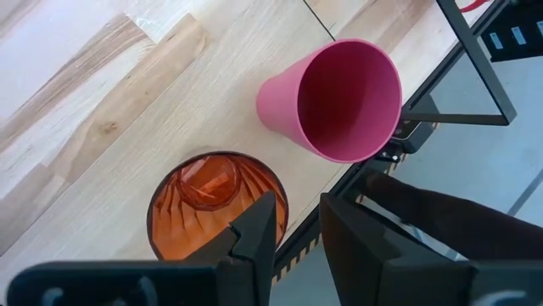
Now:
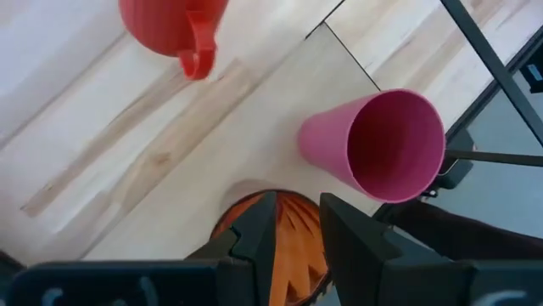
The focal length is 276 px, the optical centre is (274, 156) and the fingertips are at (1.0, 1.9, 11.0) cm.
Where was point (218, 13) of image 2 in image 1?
out of view
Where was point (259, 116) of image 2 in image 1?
[213, 78]
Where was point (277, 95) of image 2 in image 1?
[233, 55]
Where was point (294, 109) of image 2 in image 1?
[253, 70]
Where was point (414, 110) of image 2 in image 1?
[370, 63]
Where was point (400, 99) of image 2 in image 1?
[355, 50]
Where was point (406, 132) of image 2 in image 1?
[364, 88]
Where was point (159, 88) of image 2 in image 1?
[100, 45]
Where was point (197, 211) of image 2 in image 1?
[149, 181]
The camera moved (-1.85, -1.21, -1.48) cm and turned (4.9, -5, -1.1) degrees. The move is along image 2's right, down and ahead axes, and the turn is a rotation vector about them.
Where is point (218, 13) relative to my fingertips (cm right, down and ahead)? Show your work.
In image 1: out of view, so can't triangulate
Depth ≈ 20.2 cm
Right of the camera = (x - centre x) · depth / focal length = (218 - 274) · 20.2 / 276 = -4.1 cm
Down from the camera = (y - centre y) · depth / focal length = (13 - 156) · 20.2 / 276 = -10.5 cm
Offset = (right, down, depth) - fingertips = (-4.1, -10.5, 20.2) - (1.0, 1.9, 11.0) = (-5.1, -12.4, 9.2) cm
If I closed now, would that point be between the fingertips? no
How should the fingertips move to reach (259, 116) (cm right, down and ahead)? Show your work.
In image 1: (213, 78)
Lens distortion: small
Corrected for the turn = (213, 78) rotated by (-4.9, 5, 1.1) degrees = (240, 103)
Disparity in x = 240 - 259 = -19 px
Pixels from centre = 240 - 274 = -34 px
Depth = (focal length · move right - pixels from centre · move ahead) / disparity = (276 · (-1.85) - (-34) · (-1.48)) / (-19) = (-510.6 - 50.32) / (-19) = -560.92 / (-19) = 29.5 cm
Right of the camera = (x - centre x) · depth / focal length = (259 - 274) · 29.5 / 276 = -1.6 cm
Down from the camera = (y - centre y) · depth / focal length = (116 - 156) · 29.5 / 276 = -4.3 cm
Offset = (right, down, depth) - fingertips = (-1.6, -4.3, 29.5) - (1.0, 1.9, 11.0) = (-2.6, -6.2, 18.5) cm
If I closed now, would that point be between the fingertips? no
